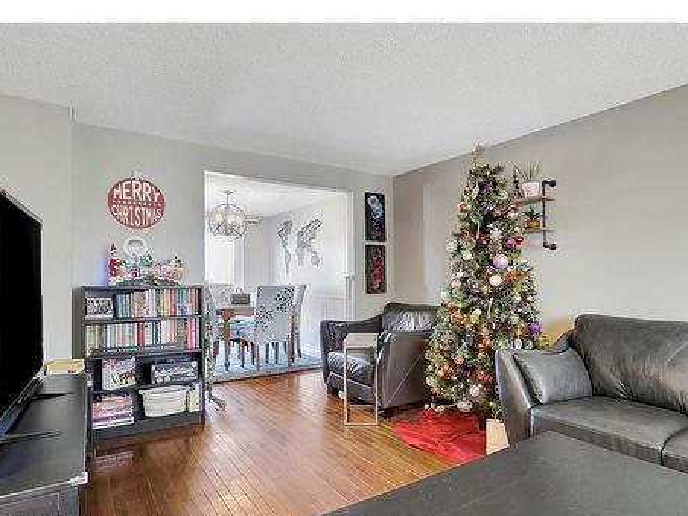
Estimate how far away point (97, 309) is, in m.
3.13
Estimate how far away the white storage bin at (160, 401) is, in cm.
323.2
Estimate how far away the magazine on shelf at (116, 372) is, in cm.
314.7
